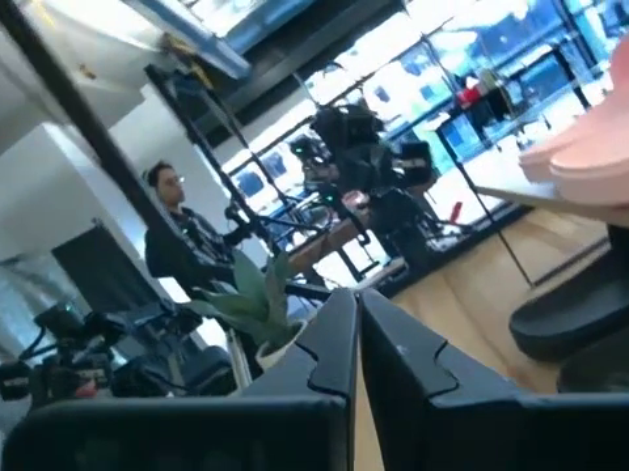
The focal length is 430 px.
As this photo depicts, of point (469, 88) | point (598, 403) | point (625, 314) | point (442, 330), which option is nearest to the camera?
point (598, 403)

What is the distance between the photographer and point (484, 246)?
0.708 meters

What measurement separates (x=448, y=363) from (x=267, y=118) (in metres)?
4.034

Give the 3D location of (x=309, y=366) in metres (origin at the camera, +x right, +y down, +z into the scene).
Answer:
(-0.001, 0.020, 0.066)

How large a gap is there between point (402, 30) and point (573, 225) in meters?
3.832

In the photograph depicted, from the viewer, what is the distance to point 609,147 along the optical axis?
255 mm

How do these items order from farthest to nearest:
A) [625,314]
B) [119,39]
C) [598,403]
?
[119,39], [625,314], [598,403]

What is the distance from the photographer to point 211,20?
3.523 meters

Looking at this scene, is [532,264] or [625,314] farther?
[532,264]

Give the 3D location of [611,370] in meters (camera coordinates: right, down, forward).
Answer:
(0.220, 0.101, 0.308)

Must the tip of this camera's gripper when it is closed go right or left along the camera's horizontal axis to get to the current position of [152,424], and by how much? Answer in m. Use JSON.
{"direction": "left", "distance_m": 0.027}

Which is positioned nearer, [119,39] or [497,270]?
[497,270]

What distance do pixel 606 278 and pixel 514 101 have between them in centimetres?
403.3

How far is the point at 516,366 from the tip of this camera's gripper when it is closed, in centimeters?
35.9

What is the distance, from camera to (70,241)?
139.04 inches

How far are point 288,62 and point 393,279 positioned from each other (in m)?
3.540

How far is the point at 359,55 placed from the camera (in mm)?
3948

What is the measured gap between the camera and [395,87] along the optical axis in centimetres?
400.9

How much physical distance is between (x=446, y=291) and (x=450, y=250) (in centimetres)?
11.9

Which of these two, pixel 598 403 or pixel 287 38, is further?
pixel 287 38

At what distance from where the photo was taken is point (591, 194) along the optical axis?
0.795 ft

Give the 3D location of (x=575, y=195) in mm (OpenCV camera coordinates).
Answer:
(159, -24, 254)

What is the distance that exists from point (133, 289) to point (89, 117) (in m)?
3.011

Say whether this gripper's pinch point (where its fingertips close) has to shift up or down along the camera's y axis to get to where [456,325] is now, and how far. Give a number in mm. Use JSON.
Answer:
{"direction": "down", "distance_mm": 95}

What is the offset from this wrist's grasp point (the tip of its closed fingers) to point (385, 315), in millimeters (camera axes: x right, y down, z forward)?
(1, -2, -21)

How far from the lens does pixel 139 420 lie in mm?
35

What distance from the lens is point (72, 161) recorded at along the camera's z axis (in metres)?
3.545
